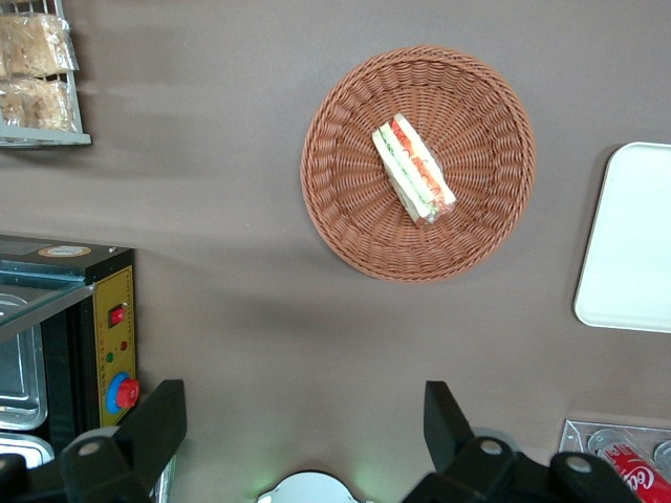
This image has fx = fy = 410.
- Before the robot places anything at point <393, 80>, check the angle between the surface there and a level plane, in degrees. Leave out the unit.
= 57
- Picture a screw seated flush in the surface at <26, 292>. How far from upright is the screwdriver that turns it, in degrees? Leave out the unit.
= 87
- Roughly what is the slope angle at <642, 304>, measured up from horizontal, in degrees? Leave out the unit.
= 0
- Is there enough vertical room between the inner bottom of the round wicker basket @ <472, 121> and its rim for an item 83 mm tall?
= No.
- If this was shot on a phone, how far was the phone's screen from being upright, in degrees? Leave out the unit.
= 77
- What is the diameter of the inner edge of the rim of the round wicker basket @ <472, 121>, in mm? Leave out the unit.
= 275
